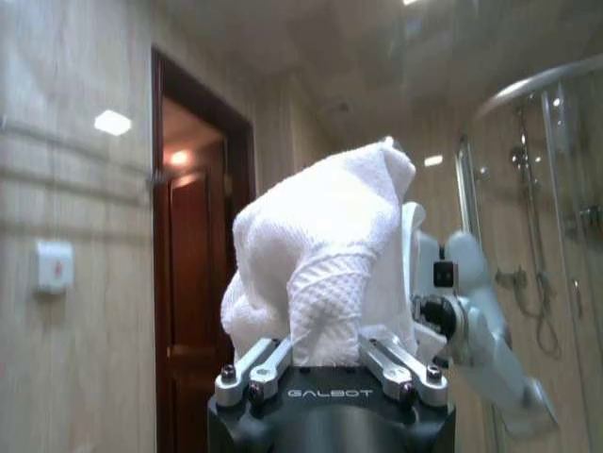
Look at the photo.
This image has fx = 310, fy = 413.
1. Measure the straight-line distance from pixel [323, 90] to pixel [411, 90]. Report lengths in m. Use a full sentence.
Going straight from pixel [323, 90] to pixel [411, 90] covers 0.70 m.
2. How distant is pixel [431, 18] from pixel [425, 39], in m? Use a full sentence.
The direct distance between pixel [425, 39] and pixel [431, 18] works out to 0.14 m.
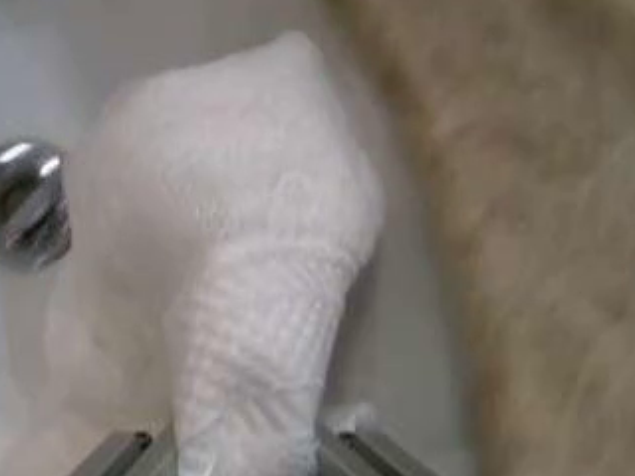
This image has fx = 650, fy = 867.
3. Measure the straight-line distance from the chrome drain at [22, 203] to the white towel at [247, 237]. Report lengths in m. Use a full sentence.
Going straight from the chrome drain at [22, 203] to the white towel at [247, 237] covers 0.20 m.
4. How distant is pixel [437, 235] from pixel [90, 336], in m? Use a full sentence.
The direct distance between pixel [90, 336] and pixel [437, 235] works out to 0.11 m.
